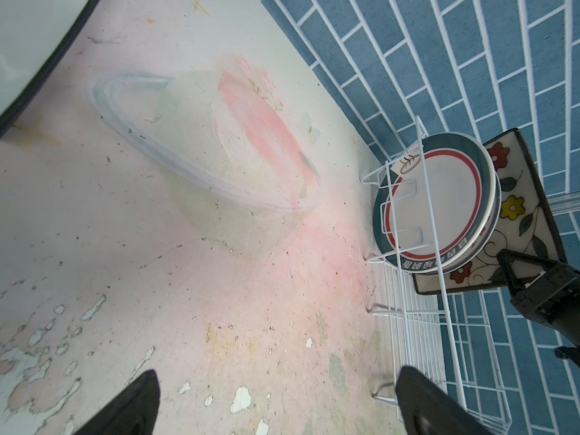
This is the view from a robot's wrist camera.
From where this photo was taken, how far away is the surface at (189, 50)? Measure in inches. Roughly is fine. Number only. 10
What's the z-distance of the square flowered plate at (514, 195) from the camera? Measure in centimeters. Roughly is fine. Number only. 35
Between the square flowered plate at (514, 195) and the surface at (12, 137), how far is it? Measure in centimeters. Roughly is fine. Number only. 52
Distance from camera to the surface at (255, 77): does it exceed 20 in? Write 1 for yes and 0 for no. 0
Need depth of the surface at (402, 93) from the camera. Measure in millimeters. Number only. 466
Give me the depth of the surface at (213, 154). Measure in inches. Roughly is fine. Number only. 9
